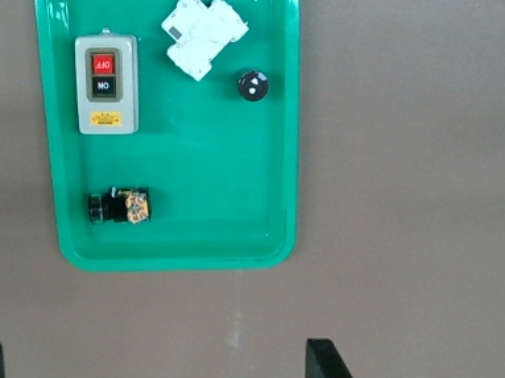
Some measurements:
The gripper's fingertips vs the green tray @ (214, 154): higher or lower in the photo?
lower

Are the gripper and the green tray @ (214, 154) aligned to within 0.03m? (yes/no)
no

